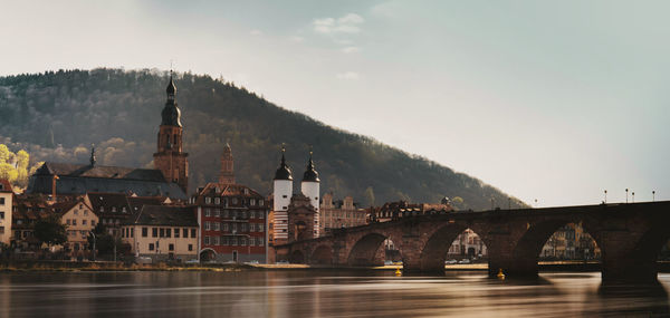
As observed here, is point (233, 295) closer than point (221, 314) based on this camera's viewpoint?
No

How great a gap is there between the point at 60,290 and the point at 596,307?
39.6 meters

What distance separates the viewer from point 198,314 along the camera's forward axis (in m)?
47.2

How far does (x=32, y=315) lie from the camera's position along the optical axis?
46.3 m

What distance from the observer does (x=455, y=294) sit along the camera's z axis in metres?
67.4

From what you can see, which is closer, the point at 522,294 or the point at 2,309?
the point at 2,309

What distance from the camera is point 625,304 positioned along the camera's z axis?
56.7m

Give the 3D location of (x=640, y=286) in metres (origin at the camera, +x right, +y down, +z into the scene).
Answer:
(27.08, 11.29, 78.12)

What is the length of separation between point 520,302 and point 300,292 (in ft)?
60.4

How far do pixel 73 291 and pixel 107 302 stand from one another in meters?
12.8

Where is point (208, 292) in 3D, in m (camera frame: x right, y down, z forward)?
(-9.58, 10.12, 66.56)

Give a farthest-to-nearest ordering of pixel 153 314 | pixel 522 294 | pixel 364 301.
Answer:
pixel 522 294 → pixel 364 301 → pixel 153 314

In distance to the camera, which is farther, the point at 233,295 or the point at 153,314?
the point at 233,295

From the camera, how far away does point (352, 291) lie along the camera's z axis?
230 feet

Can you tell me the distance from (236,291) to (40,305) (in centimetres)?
1910

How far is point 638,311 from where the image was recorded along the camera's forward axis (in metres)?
50.7

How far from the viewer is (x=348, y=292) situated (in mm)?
68438

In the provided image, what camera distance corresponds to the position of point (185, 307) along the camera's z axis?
51.8m

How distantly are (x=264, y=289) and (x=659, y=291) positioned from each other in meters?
31.9

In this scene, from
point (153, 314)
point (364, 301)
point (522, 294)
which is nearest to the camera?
point (153, 314)

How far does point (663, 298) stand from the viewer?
62.2 meters

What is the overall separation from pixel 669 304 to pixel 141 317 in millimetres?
33706

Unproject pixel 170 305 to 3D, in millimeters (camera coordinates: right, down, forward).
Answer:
(-9974, 8858, 53344)
